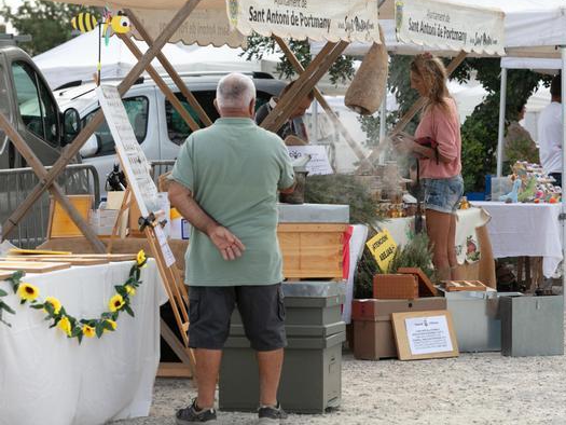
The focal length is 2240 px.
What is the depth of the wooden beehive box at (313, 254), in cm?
1222.4
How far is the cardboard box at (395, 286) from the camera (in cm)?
1426.3
